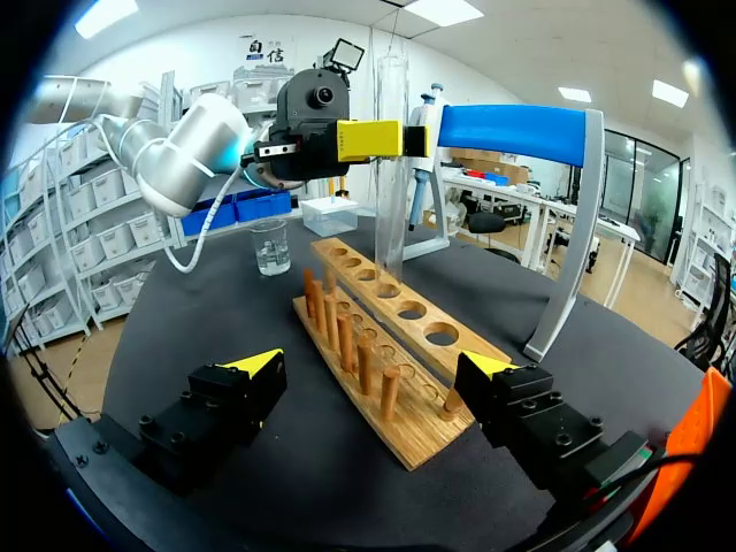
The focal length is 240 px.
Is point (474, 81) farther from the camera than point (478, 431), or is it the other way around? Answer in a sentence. Of point (474, 81) and point (478, 431), the one farther from the camera is point (474, 81).
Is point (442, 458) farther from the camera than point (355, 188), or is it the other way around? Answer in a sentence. Of point (442, 458) and point (355, 188), the one farther from the camera is point (355, 188).
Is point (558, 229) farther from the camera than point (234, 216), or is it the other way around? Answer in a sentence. Of point (558, 229) and point (234, 216), the one farther from the camera is point (558, 229).
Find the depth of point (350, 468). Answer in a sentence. Point (350, 468) sits 0.13 meters from the camera.
